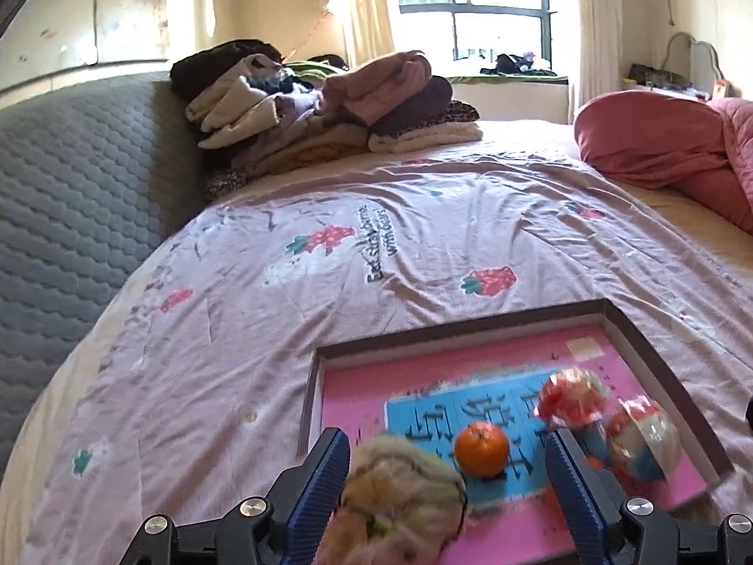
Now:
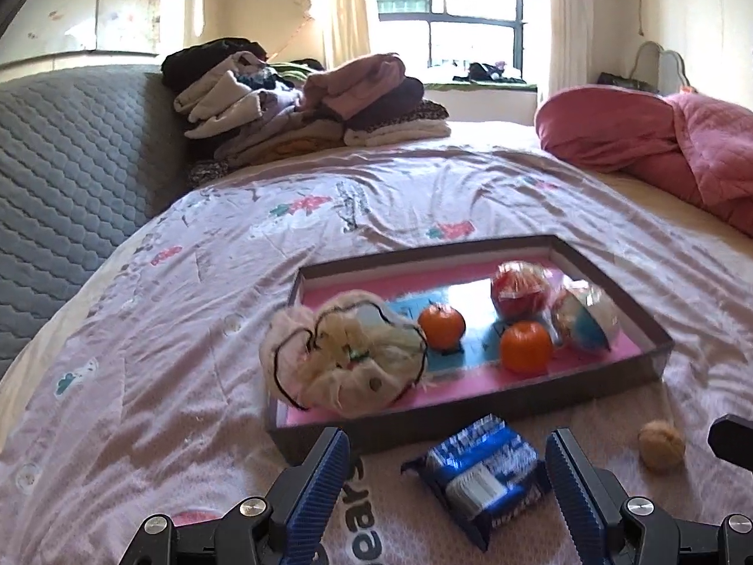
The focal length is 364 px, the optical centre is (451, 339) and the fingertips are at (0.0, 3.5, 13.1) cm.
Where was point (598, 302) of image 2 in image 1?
[662, 438]
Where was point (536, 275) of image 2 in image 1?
[594, 392]
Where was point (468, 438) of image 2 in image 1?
out of view
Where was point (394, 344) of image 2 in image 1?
[429, 502]
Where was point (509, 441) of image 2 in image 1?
out of view
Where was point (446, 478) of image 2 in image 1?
out of view
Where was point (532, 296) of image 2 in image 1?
[588, 425]
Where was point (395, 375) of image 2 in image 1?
[430, 541]
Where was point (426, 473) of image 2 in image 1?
out of view
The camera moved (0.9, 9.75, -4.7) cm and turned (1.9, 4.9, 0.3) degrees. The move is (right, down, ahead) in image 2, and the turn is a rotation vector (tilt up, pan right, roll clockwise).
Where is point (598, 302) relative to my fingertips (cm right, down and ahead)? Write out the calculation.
In image 1: (662, 438)
Lens distortion: too large to triangulate
Estimated depth: about 25.9 cm
Right of the camera: about 11.2 cm
Down from the camera: about -2.9 cm
From the fingertips = (right, down, depth) - fingertips = (11.2, -2.9, 25.9) - (0.0, 3.5, 13.1) = (11.2, -6.4, 12.8) cm
If I closed now, would that point be between the fingertips? no
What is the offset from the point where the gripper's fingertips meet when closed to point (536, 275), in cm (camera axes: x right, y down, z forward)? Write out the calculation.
In image 1: (594, 392)
Lens distortion: small
With the camera's turn undone = (594, 392) rotated by (-1.9, -4.9, -0.3) degrees = (560, 402)
Disparity in y = 402 - 275 = 127 px
Pixels from centre = 402 - 339 = 63 px
Depth = (focal length * move down - pixels from centre * move ahead) / disparity = (364 * 9.75 - 63 * (-4.7)) / 127 = (3549 - (-296.1)) / 127 = 3845.1 / 127 = 30.3 cm
Right of the camera: about 7.3 cm
Down from the camera: about -5.5 cm
From the fingertips = (right, down, depth) - fingertips = (7.3, -5.5, 30.3) - (0.0, 3.5, 13.1) = (7.3, -9.0, 17.2) cm
If I closed now, would that point be between the fingertips? no
